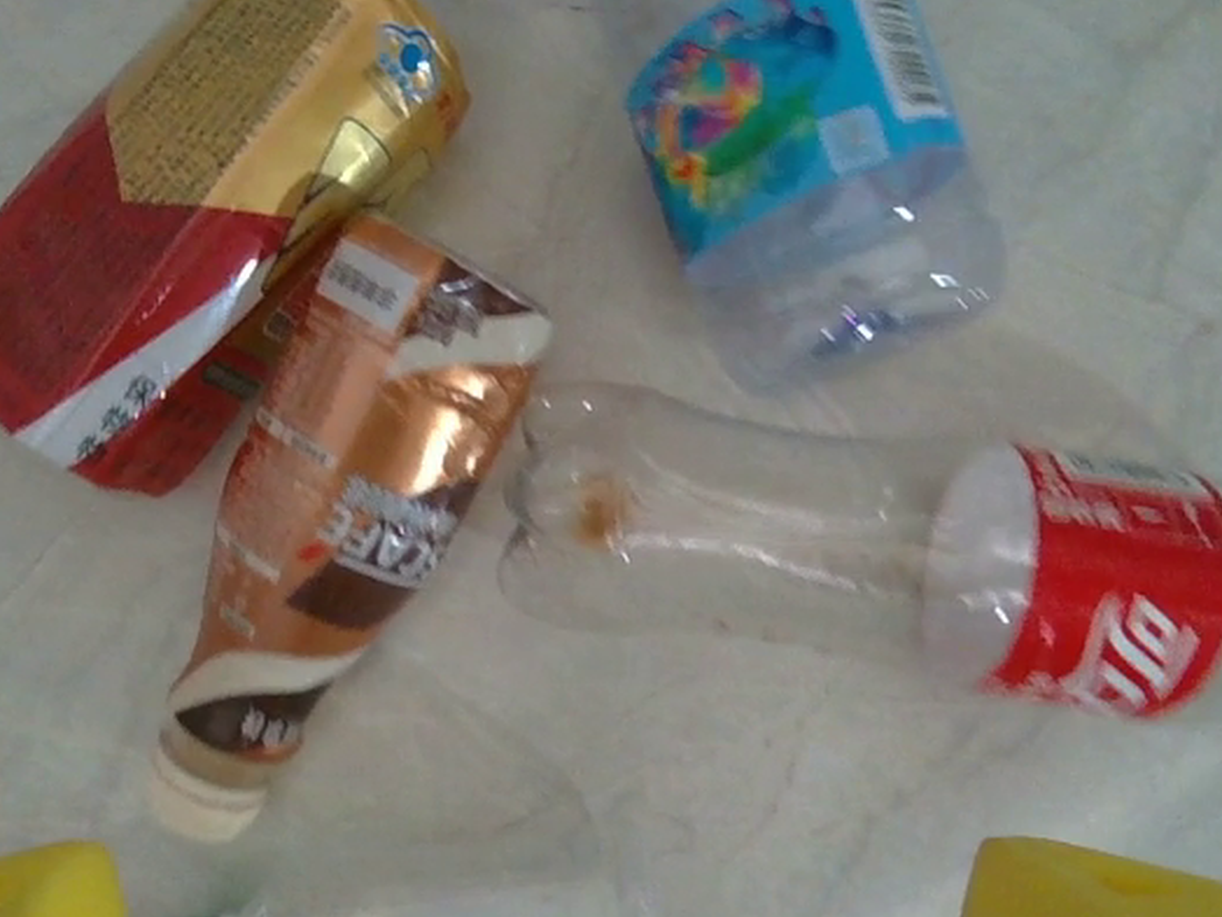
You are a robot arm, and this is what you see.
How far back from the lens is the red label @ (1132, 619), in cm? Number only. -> 19.9
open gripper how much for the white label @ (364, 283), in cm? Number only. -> 1.4
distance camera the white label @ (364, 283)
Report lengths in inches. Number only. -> 8.0
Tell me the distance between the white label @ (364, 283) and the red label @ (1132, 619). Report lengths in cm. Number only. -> 18.5
